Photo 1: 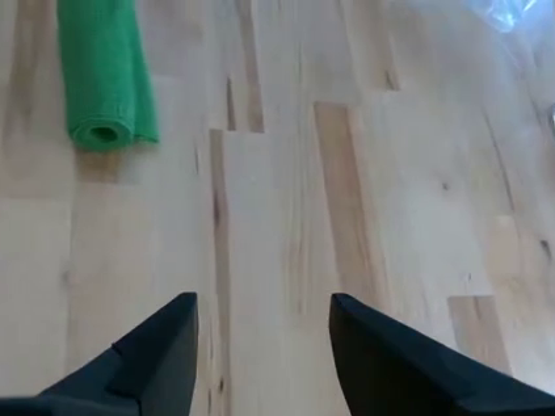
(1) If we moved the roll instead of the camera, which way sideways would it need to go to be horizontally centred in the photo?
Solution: right
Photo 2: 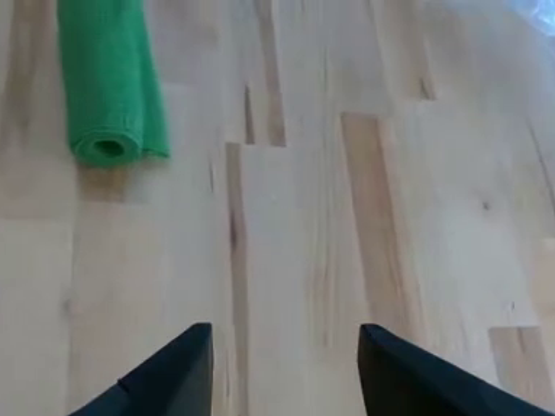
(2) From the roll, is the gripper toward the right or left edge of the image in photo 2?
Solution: right
